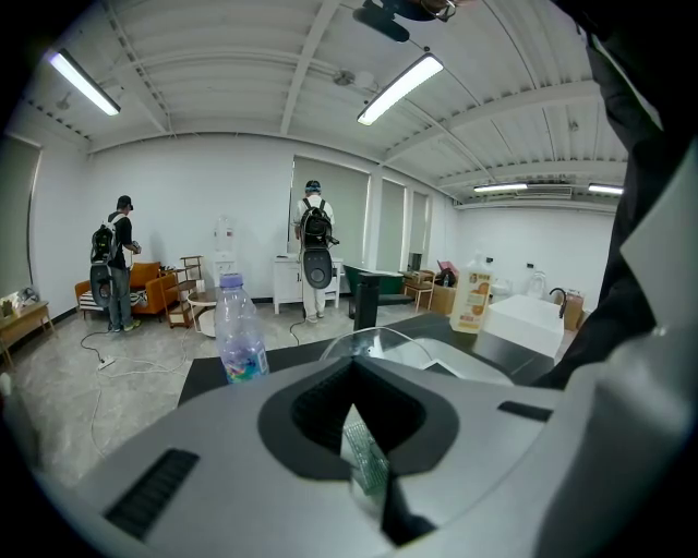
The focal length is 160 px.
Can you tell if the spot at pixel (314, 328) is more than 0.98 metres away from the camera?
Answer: yes
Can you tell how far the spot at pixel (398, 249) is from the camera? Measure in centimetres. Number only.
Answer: 367.4
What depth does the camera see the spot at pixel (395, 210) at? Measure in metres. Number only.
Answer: 3.444
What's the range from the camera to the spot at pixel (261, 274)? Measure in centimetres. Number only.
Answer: 242.3
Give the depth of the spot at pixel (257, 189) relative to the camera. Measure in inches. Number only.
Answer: 85.1
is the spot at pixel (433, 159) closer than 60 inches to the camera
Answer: no
